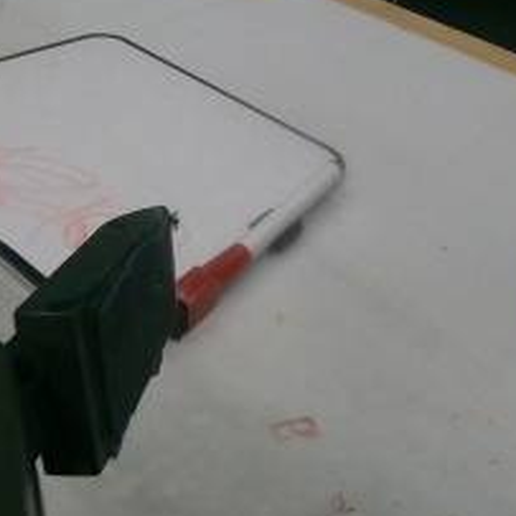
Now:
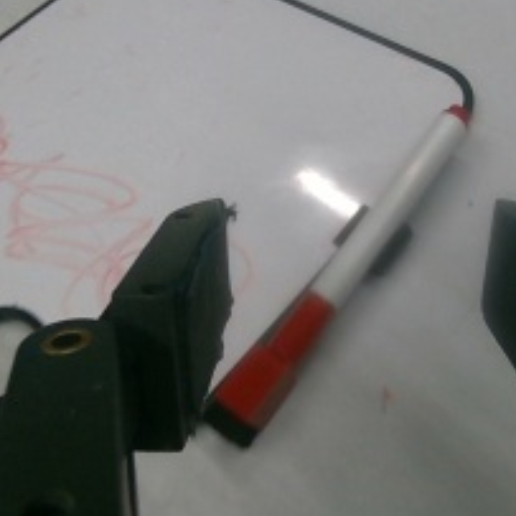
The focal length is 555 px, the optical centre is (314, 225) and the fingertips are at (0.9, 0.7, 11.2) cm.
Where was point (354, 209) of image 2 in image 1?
[263, 210]
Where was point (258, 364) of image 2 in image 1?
[200, 275]
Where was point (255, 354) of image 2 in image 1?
[200, 269]
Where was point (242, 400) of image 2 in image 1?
[188, 293]
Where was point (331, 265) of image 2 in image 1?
[248, 235]
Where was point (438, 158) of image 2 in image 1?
[322, 187]
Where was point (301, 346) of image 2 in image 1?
[228, 272]
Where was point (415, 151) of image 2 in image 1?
[306, 183]
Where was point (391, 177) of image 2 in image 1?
[289, 195]
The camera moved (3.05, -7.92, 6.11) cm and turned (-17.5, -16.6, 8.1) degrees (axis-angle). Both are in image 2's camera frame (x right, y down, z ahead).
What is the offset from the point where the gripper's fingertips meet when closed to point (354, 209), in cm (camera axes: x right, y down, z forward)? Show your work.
Same point in image 1: (263, 210)
Lens distortion: small
Without the rotation = (263, 210) rotated by (17.5, 16.6, -8.1) degrees = (413, 27)
Disparity in y = 27 - 209 = -182 px
Pixels from centre = 27 - 225 = -198 px
Depth = (focal length · move down - pixels from centre · move ahead) / disparity = (555 · (-7.92) - (-198) · 6.11) / (-182) = (-4395.6 - (-1209.78)) / (-182) = -3185.82 / (-182) = 17.5 cm
Right of the camera = (x - centre x) · depth / focal length = (354 - 314) · 17.5 / 555 = 1.3 cm
Down from the camera = (y - centre y) · depth / focal length = (209 - 225) · 17.5 / 555 = -0.5 cm
Offset = (right, down, depth) - fingertips = (1.3, -0.5, 17.5) - (0.9, 0.7, 11.2) = (0.4, -1.2, 6.3) cm
Would the fingertips close on that exact spot? no
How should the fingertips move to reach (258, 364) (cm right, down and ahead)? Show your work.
Same point in image 1: (200, 275)
Lens distortion: small
Without the rotation = (200, 275) rotated by (17.5, 16.6, -8.1) degrees = (359, 108)
Disparity in y = 108 - 364 = -256 px
Pixels from centre = 108 - 225 = -117 px
Depth = (focal length · move down - pixels from centre · move ahead) / disparity = (555 · (-7.92) - (-117) · 6.11) / (-256) = (-4395.6 - (-714.87)) / (-256) = -3680.73 / (-256) = 14.4 cm
Right of the camera = (x - centre x) · depth / focal length = (258 - 314) · 14.4 / 555 = -1.5 cm
Down from the camera = (y - centre y) · depth / focal length = (364 - 225) · 14.4 / 555 = 3.6 cm
Offset = (right, down, depth) - fingertips = (-1.5, 3.6, 14.4) - (0.9, 0.7, 11.2) = (-2.4, 2.9, 3.2) cm
Would the fingertips close on that exact spot? no
